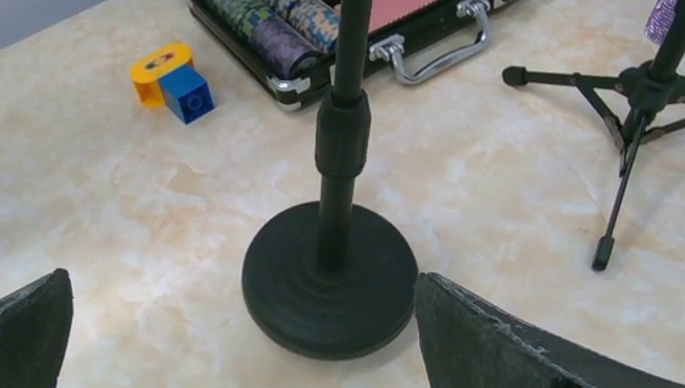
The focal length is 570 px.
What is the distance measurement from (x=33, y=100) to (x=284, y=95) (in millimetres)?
269

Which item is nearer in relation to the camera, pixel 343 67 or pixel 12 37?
pixel 343 67

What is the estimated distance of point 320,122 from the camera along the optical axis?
25.6 cm

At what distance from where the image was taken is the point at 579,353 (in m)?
0.099

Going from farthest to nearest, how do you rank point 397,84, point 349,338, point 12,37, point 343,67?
1. point 12,37
2. point 397,84
3. point 349,338
4. point 343,67

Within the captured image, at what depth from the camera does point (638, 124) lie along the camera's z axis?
16.18 inches

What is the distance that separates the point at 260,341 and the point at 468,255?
15.3cm

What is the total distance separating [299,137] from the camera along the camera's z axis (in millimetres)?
484

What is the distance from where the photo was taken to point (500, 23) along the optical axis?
0.571 metres

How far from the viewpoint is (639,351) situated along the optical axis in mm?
357

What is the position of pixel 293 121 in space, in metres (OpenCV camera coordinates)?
(-0.044, -0.063, 0.497)

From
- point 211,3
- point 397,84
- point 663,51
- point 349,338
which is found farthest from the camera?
point 211,3

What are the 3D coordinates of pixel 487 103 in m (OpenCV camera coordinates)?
(0.118, -0.076, 0.500)

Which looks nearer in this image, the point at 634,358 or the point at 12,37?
the point at 634,358

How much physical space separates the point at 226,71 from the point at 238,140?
98 millimetres

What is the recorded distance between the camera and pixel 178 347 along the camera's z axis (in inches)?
14.31

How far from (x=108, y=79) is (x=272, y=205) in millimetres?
249

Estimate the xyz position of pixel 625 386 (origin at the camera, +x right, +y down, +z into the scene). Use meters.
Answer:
(0.038, 0.026, 0.083)

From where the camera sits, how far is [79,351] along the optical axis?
0.363 meters

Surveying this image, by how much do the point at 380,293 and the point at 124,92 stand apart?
0.342m

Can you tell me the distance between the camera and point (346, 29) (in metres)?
0.220

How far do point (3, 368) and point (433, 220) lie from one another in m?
0.350
